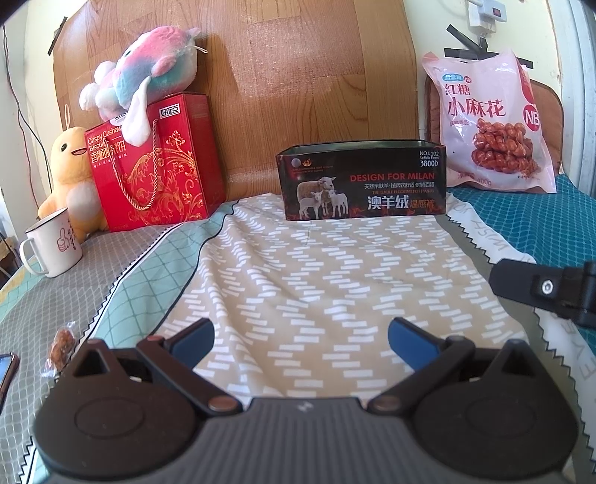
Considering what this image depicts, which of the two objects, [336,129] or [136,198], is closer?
[136,198]

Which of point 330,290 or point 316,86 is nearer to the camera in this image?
point 330,290

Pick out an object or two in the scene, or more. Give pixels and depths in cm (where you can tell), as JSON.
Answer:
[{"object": "patterned cloth", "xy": [298, 268], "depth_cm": 24.0}, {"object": "small wrapped snack", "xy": [60, 345]}, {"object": "black tin", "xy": [361, 179], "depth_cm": 30.2}]

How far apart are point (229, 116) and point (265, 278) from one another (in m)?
0.34

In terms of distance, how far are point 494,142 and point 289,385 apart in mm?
409

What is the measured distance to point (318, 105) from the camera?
409 mm

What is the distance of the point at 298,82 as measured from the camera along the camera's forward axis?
387 mm

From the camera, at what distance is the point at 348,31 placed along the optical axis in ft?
1.08

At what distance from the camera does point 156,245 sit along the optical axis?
1.034ft

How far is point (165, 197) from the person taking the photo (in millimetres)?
385

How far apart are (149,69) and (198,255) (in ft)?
0.86

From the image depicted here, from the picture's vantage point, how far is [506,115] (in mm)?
289

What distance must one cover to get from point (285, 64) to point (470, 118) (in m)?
0.30

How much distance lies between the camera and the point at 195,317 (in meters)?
0.20

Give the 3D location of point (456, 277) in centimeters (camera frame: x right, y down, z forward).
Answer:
(12.1, 1.7, 19.8)

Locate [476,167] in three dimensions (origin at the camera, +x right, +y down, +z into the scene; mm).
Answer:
(259, -134, 346)

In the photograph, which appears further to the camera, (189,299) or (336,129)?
(336,129)

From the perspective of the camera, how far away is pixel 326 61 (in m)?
0.36
